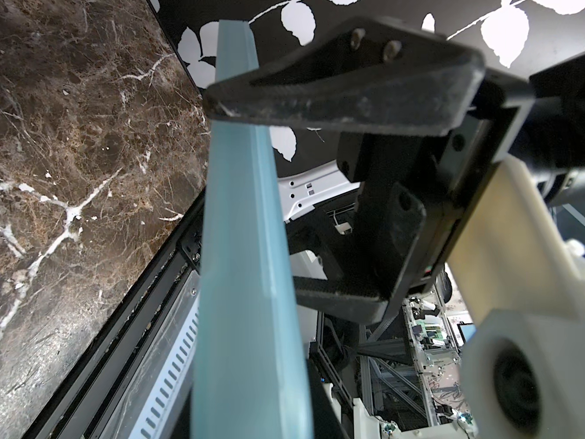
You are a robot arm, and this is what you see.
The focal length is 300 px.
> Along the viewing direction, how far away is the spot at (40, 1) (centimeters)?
About 34 cm.
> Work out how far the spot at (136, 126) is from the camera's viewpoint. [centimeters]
About 44 cm.
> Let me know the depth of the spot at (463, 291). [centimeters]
About 12 cm.
